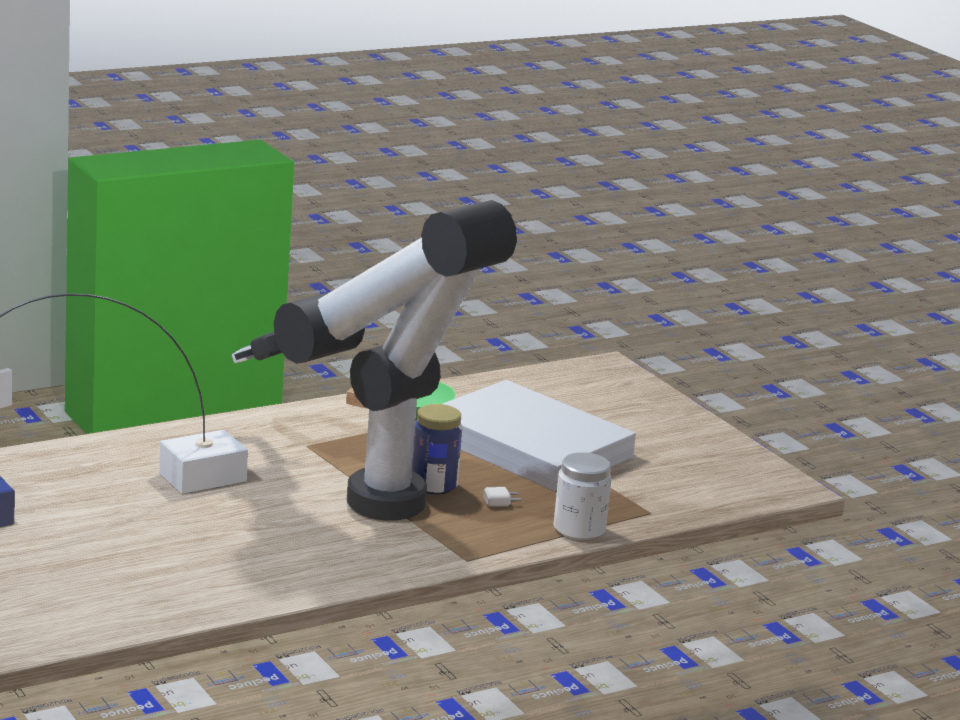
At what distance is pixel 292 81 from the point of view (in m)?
7.887

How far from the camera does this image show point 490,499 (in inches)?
128.81

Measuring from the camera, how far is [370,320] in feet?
10.226

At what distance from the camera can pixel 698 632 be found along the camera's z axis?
455.5 centimetres

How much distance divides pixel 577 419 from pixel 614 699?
0.972 m

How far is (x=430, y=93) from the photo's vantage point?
788.5 centimetres

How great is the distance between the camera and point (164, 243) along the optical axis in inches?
198.75

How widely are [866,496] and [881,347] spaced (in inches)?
36.53

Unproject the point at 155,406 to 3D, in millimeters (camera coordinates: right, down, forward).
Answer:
(-715, 102, 5188)

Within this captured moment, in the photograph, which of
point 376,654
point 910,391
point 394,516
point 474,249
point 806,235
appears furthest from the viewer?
point 806,235

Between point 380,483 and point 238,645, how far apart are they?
1.244 meters

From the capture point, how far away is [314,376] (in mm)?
5572

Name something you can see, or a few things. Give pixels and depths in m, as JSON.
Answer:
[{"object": "box", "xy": [534, 432], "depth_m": 3.430}]

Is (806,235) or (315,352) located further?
(806,235)

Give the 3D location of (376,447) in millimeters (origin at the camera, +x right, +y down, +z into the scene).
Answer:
(-141, 119, 3202)

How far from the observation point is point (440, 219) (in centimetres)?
299.0

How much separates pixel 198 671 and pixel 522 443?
3.734 feet

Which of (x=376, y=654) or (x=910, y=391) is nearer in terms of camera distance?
(x=376, y=654)
